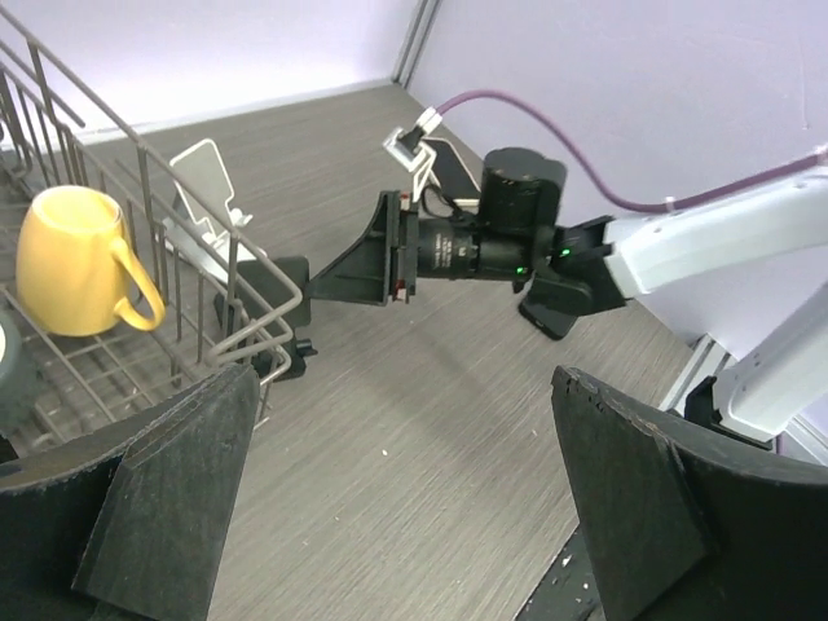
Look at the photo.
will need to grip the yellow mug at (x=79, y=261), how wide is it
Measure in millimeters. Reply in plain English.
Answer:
About 86 millimetres.
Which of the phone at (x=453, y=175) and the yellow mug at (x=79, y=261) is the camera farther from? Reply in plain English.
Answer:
My answer is the phone.
